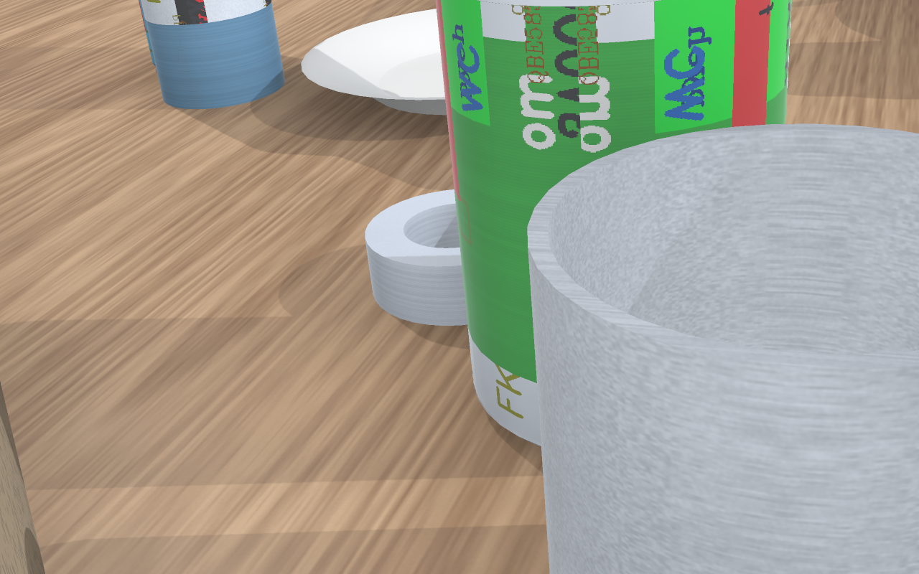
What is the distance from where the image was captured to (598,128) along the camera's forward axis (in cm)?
20.8

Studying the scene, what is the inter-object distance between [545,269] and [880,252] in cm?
7.4

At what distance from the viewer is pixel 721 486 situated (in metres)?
0.133

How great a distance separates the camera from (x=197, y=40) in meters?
0.500

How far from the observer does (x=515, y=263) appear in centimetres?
23.1

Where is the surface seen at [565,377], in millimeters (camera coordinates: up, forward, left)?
(-12, 148, -14)

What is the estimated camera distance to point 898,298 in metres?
0.190

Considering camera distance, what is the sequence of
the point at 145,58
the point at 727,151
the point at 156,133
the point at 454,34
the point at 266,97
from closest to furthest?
the point at 727,151, the point at 454,34, the point at 156,133, the point at 266,97, the point at 145,58

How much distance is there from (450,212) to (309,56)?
0.671 ft

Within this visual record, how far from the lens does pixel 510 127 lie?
217 mm

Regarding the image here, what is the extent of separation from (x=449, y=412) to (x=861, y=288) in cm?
11.3

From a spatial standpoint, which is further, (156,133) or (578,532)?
(156,133)

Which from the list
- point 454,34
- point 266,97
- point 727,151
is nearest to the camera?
point 727,151

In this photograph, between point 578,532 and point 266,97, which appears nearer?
point 578,532

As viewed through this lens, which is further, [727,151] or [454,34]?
[454,34]

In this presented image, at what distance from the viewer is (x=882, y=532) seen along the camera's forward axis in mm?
130

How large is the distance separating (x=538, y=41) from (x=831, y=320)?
74mm

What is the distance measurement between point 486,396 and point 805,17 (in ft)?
1.257

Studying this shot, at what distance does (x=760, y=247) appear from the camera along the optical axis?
0.196m

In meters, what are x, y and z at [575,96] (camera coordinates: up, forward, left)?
(0.036, 0.207, -0.022)

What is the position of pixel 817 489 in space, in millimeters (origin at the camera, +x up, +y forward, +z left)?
(-24, 129, -42)

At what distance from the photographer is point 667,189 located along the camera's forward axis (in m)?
0.188

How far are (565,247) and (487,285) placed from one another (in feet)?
0.230
